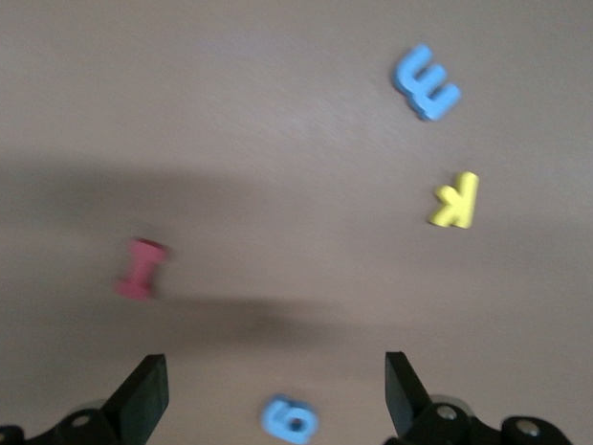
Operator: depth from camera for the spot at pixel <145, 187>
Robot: 8.0 inches
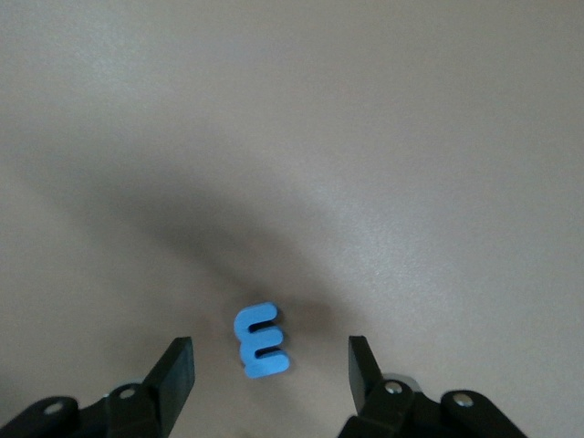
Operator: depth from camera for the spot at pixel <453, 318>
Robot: 7.8 inches
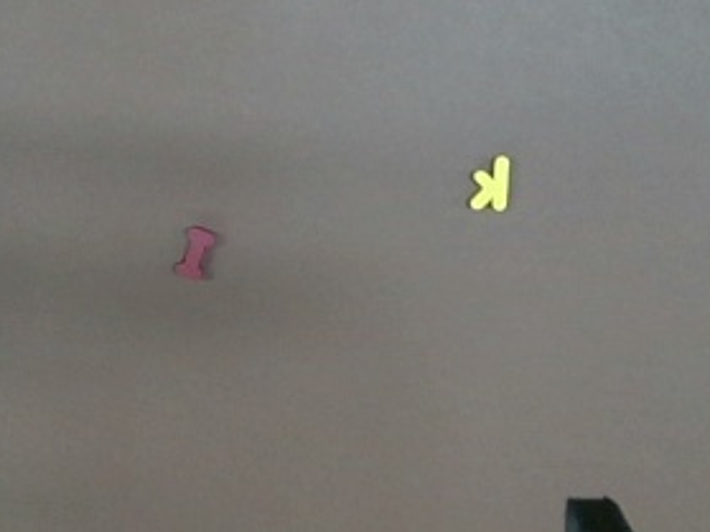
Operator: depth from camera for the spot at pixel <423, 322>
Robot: 24.6 inches
